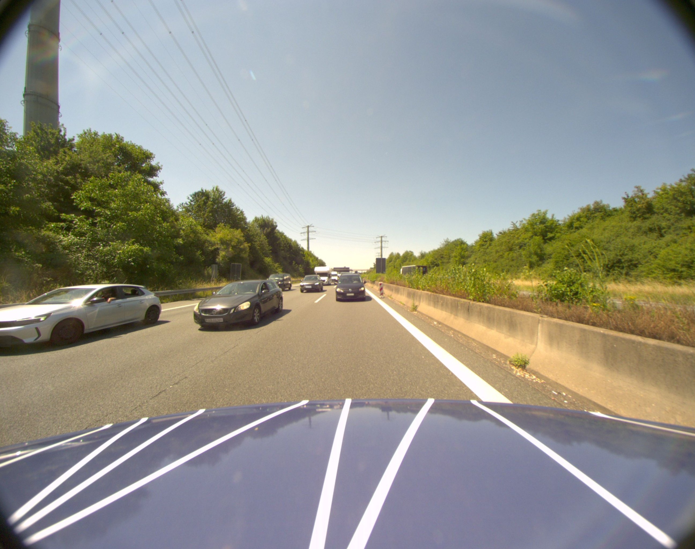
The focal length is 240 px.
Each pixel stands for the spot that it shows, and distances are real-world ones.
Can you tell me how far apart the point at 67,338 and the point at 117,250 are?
14.2 meters

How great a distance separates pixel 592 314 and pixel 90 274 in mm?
24079

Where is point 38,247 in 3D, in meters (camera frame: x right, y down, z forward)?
(-20.10, -1.94, 15.83)

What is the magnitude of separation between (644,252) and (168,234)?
4188 centimetres

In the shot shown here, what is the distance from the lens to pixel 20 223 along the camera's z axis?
566 inches

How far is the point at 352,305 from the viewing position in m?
13.2

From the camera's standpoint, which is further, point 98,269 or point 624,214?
point 624,214

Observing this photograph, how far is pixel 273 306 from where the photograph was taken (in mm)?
9521

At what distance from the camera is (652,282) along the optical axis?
19.4 m

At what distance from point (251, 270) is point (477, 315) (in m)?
44.9

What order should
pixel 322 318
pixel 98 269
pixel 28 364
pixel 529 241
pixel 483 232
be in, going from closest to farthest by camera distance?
pixel 28 364, pixel 322 318, pixel 98 269, pixel 529 241, pixel 483 232

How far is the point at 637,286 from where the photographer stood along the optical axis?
19.6 meters

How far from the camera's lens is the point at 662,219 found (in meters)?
22.2

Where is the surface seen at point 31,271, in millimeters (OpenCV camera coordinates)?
(-16995, -310, 13058)

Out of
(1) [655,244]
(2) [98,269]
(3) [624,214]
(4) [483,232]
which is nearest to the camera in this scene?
(2) [98,269]

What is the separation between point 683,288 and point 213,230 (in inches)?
1869

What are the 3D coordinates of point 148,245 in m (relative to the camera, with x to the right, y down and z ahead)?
(-15.90, -2.51, 19.34)

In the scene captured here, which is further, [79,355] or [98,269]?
[98,269]

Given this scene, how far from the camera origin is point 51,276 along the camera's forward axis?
1386 cm

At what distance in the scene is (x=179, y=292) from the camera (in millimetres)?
18414

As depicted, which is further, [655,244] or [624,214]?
[624,214]

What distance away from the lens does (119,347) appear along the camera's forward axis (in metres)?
6.16

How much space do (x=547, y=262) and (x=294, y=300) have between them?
3504cm
